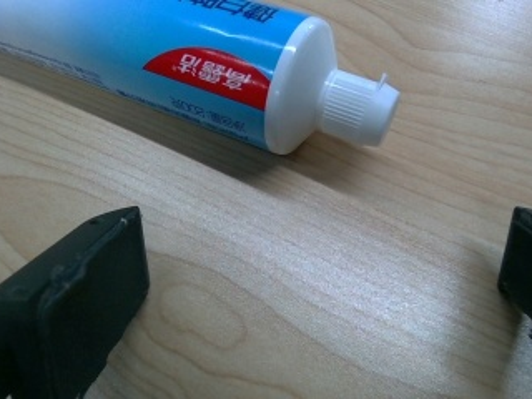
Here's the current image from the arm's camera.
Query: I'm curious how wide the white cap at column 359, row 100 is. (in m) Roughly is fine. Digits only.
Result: 0.02
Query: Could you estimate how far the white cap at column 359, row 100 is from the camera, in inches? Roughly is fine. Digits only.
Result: 4
